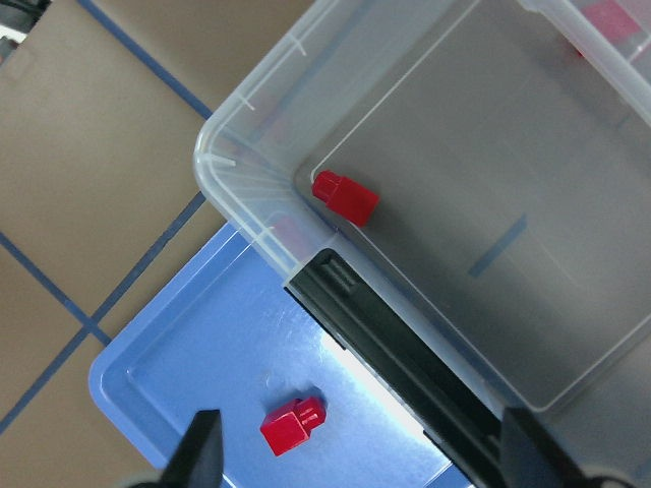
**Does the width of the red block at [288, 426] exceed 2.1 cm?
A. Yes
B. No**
A

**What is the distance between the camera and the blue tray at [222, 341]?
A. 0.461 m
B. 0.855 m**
A

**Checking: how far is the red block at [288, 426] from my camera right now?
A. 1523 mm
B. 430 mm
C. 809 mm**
B

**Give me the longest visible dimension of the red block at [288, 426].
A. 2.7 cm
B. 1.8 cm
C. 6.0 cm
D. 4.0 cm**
C

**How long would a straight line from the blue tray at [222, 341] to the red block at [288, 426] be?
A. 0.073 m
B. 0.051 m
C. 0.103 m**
C

